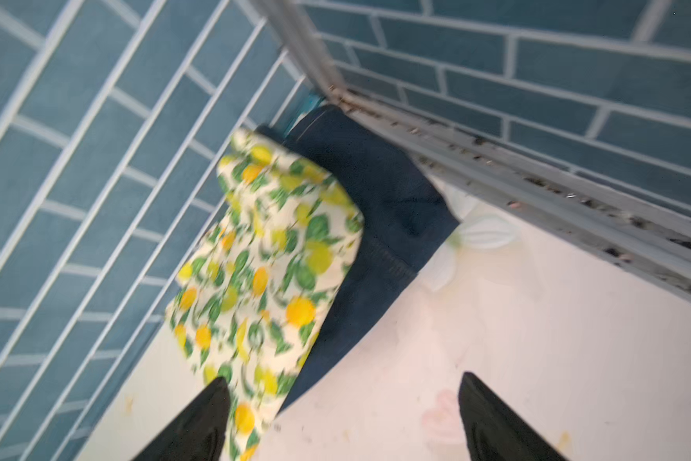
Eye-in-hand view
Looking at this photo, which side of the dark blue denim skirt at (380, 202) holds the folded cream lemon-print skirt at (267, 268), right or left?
left
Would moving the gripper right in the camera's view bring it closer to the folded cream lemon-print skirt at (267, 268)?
no
